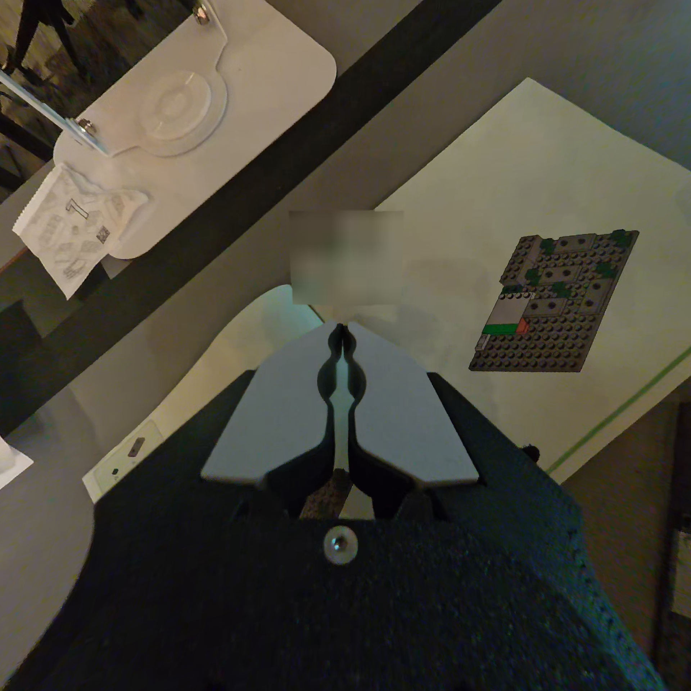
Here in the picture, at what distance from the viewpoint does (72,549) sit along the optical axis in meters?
0.188

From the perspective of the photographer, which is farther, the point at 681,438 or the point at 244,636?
the point at 681,438

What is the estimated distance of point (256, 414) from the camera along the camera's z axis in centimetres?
7.9

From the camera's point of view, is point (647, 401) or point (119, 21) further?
point (119, 21)

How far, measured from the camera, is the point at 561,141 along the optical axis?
0.171 m

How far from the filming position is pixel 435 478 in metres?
0.064

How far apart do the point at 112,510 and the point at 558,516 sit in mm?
88

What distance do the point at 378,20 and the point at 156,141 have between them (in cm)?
19.4

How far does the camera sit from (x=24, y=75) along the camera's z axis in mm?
1465

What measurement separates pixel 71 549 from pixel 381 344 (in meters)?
0.246

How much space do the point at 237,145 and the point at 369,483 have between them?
0.252 m

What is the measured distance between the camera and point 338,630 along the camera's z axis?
0.040 meters

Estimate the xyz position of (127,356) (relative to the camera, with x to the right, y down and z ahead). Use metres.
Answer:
(-0.156, 0.008, 0.208)

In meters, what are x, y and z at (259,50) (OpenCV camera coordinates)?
(-0.069, -0.237, 0.233)

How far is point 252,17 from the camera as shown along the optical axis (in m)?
0.241

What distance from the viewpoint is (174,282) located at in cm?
21.2

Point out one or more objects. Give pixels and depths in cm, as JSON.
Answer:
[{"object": "build", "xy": [553, 303], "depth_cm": 15.6}, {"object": "curled-up page", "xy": [239, 358], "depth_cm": 18.3}, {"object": "crumpled paper bag", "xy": [75, 224], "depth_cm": 23.1}]

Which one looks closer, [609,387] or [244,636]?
[244,636]
